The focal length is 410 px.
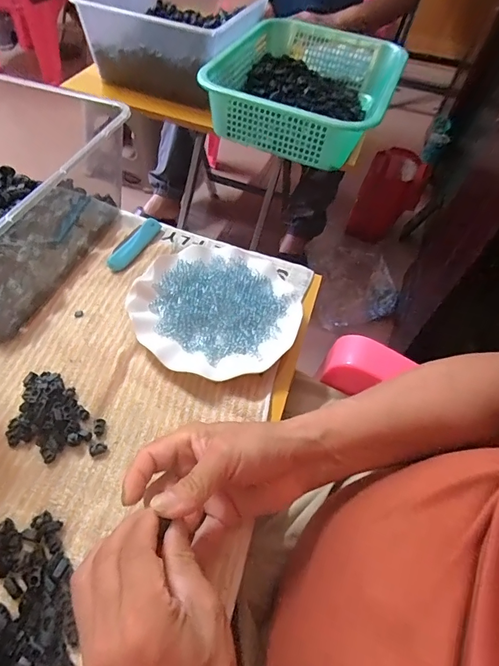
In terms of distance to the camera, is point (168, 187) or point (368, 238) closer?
point (168, 187)

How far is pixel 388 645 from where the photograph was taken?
261 millimetres

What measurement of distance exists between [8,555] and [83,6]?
0.847m

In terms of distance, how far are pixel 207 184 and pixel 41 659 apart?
1.287 metres

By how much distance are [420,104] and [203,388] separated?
7.977 ft

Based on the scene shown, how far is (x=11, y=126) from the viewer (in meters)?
1.431

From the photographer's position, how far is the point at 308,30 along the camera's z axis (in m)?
0.829

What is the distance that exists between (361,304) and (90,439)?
3.167 feet

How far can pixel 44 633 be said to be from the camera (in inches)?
11.20

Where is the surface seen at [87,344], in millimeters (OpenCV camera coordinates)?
(-174, 12, 428)

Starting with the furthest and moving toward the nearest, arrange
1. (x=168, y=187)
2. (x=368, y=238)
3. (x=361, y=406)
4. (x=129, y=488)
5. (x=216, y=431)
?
(x=368, y=238)
(x=168, y=187)
(x=361, y=406)
(x=216, y=431)
(x=129, y=488)

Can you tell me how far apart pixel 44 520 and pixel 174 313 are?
0.738ft

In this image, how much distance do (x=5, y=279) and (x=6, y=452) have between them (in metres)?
0.188

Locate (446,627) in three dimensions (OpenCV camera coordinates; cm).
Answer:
(11.0, 16.6, 25.7)

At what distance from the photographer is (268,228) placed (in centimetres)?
129.0

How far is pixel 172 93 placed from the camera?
78.1 centimetres

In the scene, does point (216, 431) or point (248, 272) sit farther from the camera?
point (248, 272)

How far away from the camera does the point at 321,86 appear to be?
2.587 ft

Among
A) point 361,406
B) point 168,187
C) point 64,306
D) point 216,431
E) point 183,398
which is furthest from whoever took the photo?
point 168,187

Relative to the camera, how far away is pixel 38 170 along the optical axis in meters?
1.574

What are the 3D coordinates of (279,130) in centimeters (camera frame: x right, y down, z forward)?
(4.6, -32.7, 65.3)

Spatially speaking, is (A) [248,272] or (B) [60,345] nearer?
(B) [60,345]

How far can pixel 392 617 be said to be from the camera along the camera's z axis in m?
0.270
